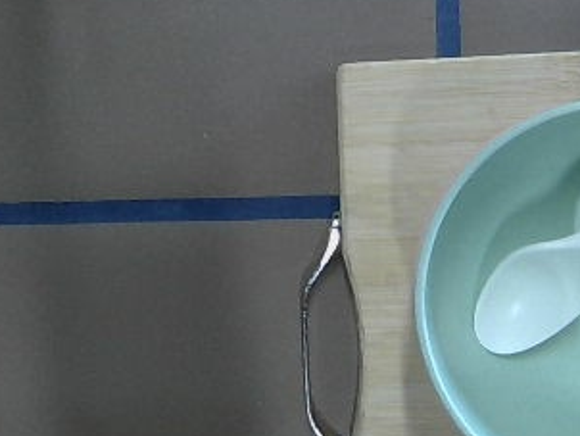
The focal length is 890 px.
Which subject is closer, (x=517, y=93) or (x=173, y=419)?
(x=517, y=93)

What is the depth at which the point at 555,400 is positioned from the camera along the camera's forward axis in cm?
34.2

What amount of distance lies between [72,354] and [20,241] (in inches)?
2.14

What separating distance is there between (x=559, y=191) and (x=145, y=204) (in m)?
0.171

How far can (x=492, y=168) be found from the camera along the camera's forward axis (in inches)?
12.08

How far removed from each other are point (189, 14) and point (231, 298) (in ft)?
0.410

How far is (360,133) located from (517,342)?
0.102 m

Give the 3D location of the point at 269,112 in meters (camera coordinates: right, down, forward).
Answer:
(-0.009, -0.046, 0.382)

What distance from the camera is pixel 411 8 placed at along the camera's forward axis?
0.378m

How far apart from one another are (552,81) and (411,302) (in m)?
0.107

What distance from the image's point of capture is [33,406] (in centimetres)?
39.2

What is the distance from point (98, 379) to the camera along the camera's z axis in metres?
0.391

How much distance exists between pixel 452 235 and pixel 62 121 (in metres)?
0.177

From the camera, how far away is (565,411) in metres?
0.339

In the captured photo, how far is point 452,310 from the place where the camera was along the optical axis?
1.095ft

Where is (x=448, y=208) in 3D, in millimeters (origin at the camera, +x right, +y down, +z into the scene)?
(53, -3, 302)

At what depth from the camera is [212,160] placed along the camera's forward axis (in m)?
0.384

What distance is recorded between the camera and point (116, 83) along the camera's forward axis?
38.4cm

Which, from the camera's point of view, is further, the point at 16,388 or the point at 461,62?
the point at 16,388

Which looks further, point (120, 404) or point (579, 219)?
point (120, 404)

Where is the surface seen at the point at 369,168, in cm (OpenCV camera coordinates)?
(3.3, -2.1, 36.9)
